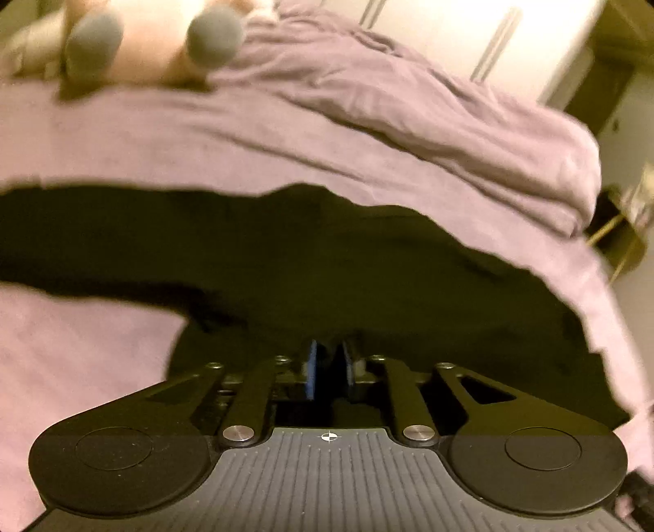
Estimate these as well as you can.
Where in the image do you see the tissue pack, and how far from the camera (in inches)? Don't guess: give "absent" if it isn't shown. absent
Which is nearer to us in this shot, the lilac bed located at <102, 135> or the spot at <325, 323>? Don't guess: give "absent" if it isn't shown. the spot at <325, 323>
The spot at <256, 280> and the spot at <124, 327>: distance? around 3.6 in
How far apart are the spot at <94, 99> and the spot at <124, 446> in real space, point to point? around 19.5 in
